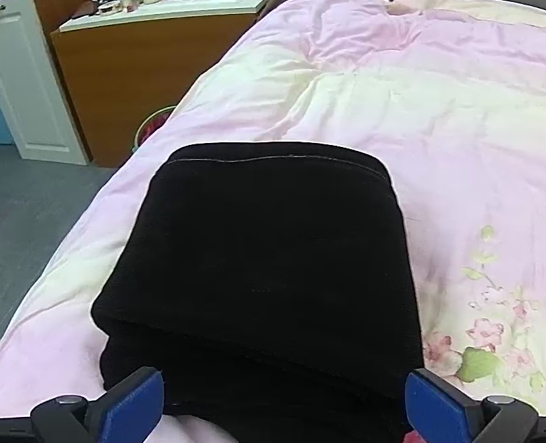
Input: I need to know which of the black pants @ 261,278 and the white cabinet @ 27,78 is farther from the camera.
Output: the white cabinet
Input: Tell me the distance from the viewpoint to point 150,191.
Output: 42.3 centimetres
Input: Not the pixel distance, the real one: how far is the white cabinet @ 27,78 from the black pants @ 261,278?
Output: 175.5 centimetres
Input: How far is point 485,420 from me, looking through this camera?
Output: 9.2 centimetres
